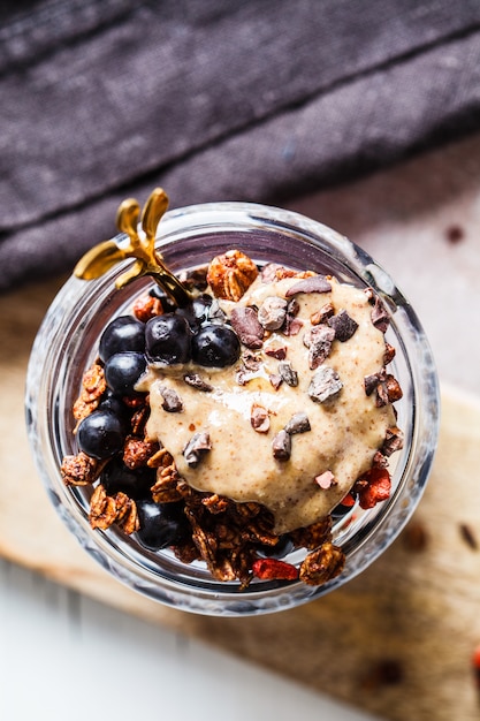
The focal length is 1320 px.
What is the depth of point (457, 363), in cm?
38.1
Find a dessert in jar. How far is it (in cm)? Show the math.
Location: (233, 411)
Opposite edges: (153, 194), (305, 598)
Size in the image = sqrt((305 - 153)^2 + (598 - 194)^2) = 432 px
Real size: about 9.4 cm
Distance = focal length * real size / size in the image = 1320 * 9.4 / 432 = 28.7 cm
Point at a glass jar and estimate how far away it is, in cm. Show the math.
Location: (196, 251)
Opposite edges: (33, 448), (427, 351)
Size in the image = sqrt((427 - 33)^2 + (448 - 351)^2) = 406 px
Real size: about 9.6 cm
Distance = focal length * real size / size in the image = 1320 * 9.6 / 406 = 31.2 cm
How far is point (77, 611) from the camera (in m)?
0.389
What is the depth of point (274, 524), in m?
0.288
